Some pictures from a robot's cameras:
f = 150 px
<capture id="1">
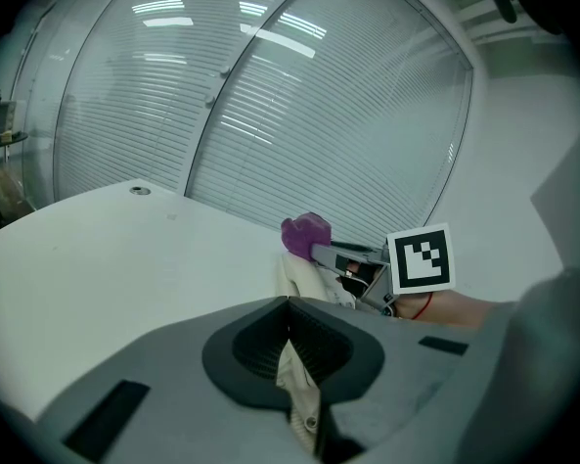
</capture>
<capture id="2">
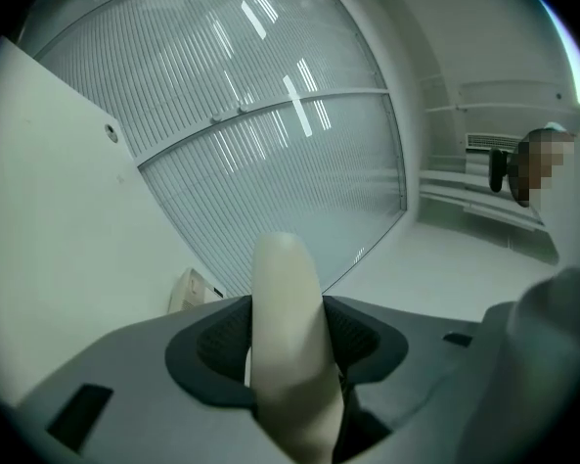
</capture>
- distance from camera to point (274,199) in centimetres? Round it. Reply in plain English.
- Approximately 65 centimeters.
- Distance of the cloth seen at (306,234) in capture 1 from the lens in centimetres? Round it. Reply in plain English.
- About 24 centimeters.
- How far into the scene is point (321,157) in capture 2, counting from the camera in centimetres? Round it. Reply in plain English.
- Close to 69 centimeters.
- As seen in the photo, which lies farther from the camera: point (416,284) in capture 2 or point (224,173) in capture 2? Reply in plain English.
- Point (416,284) in capture 2 lies farther out.
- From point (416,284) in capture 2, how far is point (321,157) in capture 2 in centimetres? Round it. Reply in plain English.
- They're about 104 centimeters apart.
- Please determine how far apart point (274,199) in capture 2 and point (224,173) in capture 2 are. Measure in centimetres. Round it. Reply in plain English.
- About 24 centimeters, straight-line.
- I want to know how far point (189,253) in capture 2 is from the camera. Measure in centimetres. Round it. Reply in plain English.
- Somewhere near 49 centimeters.
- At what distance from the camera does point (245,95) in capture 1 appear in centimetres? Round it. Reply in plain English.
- Roughly 36 centimeters.
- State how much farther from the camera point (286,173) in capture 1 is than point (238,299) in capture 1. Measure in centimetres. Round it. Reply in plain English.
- 26 centimeters, approximately.
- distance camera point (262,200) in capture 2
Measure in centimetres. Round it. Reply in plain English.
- Its depth is about 62 centimeters.
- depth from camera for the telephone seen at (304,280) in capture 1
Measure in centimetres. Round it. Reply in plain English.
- Somewhere near 22 centimeters.
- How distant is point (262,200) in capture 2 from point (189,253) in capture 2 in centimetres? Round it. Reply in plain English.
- roughly 36 centimeters
